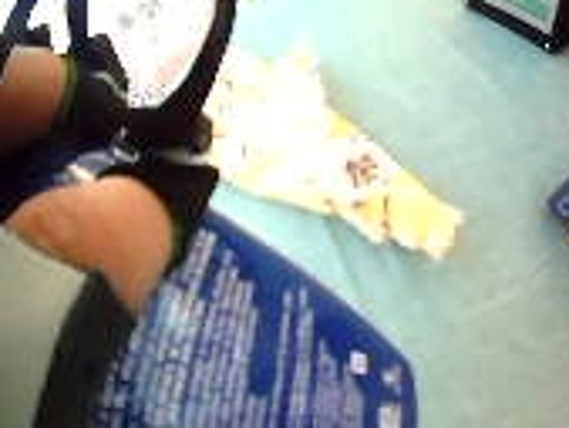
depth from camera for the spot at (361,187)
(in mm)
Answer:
About 184 millimetres
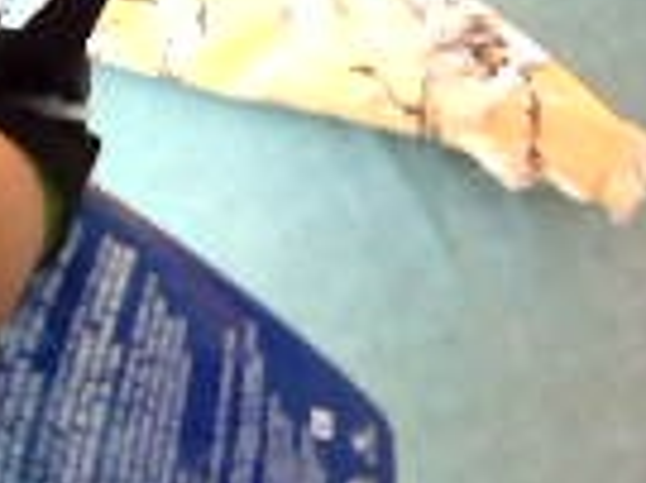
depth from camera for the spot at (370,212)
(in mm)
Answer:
About 175 millimetres
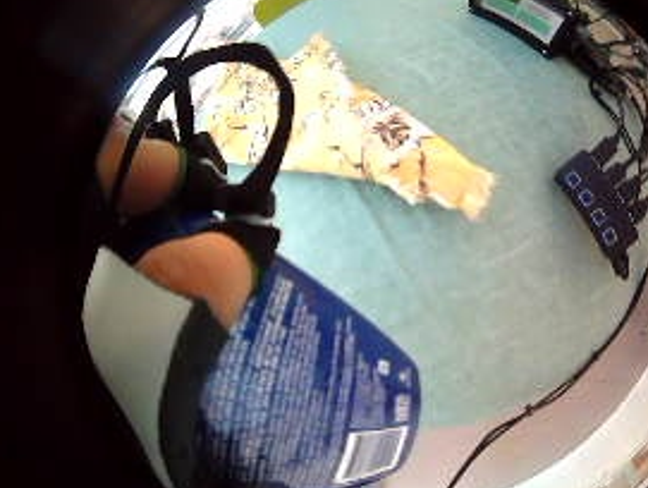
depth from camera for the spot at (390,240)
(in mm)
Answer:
About 154 millimetres
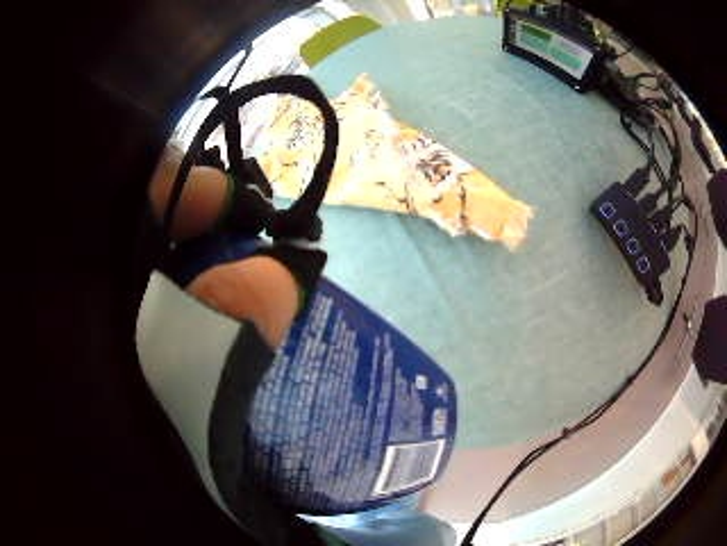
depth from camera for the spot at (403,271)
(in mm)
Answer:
About 171 millimetres
